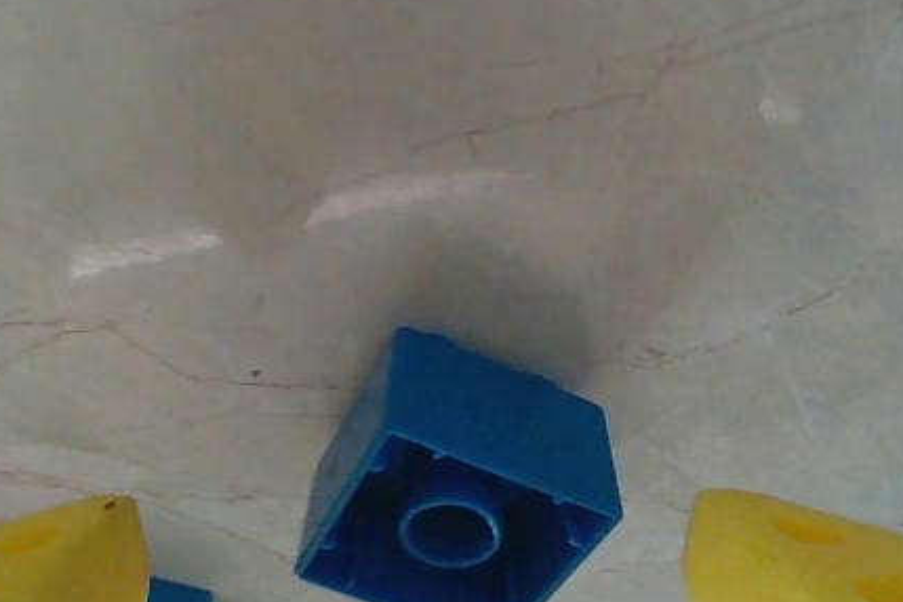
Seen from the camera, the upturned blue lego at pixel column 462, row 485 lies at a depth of 4.1 in.
